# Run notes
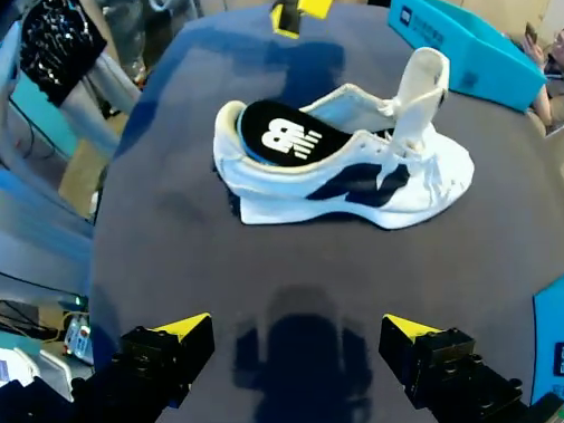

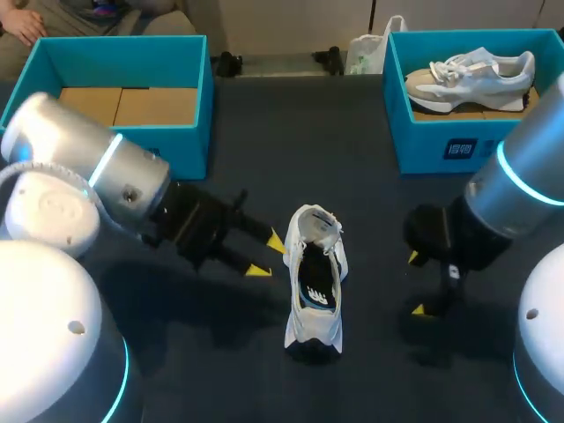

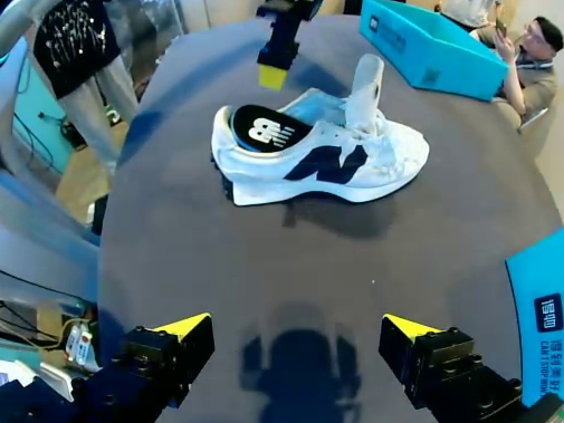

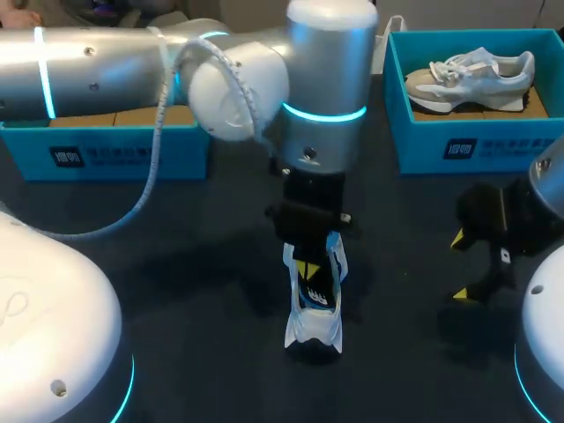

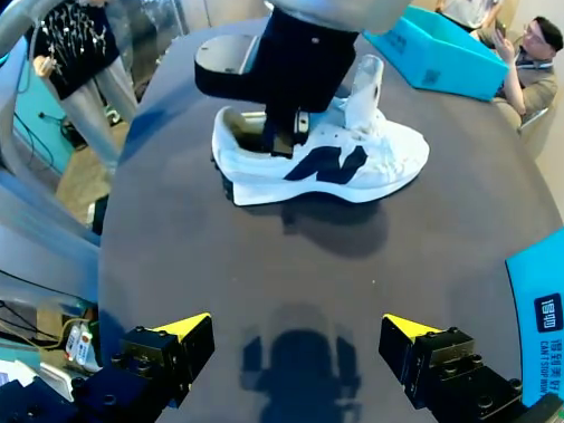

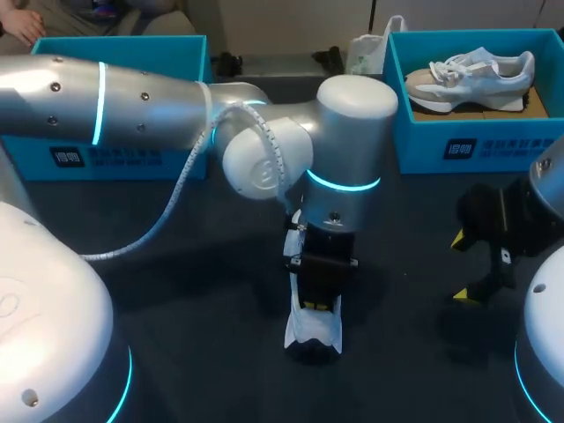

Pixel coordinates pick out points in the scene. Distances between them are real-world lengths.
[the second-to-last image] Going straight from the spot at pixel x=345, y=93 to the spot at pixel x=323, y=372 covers 46.4 cm.
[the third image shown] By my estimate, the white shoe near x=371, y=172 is 26.9 cm from the camera.
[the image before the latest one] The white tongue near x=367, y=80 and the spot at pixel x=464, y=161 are 29.6 cm apart.
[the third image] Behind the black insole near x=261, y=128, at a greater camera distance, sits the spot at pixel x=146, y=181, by 10.3 cm.
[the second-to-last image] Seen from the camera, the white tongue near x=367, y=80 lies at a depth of 17.6 cm.
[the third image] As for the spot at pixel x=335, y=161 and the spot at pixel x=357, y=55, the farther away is the spot at pixel x=357, y=55.
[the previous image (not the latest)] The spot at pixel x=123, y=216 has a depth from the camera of 32.6 cm.
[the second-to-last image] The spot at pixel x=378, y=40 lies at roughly 49.0 cm from the camera.
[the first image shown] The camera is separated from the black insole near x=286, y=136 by 19.0 cm.
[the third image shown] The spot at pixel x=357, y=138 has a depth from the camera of 24.0 cm.
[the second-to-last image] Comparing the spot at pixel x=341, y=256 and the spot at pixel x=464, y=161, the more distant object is the spot at pixel x=464, y=161.
